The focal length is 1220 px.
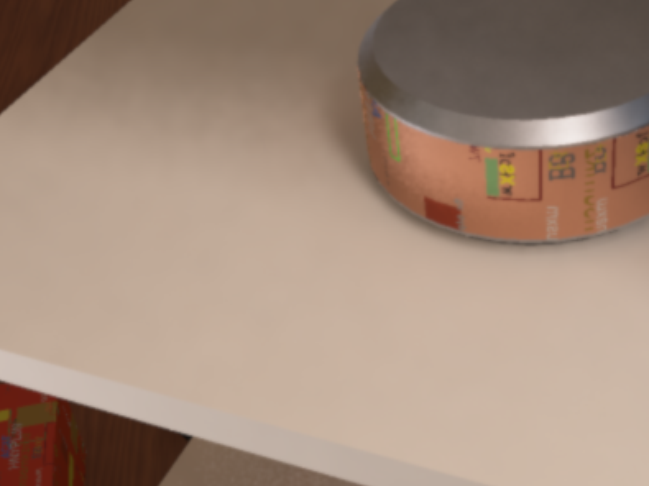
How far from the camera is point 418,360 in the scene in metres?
0.257

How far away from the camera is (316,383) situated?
256 mm

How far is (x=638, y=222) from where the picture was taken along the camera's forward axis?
283 millimetres

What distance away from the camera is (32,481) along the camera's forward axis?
660mm

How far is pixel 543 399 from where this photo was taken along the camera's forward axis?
9.61 inches

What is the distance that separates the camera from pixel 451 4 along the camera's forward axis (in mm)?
303

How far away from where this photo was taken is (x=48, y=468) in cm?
66.6

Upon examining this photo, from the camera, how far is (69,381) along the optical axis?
0.891 ft

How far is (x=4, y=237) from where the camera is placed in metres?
0.308
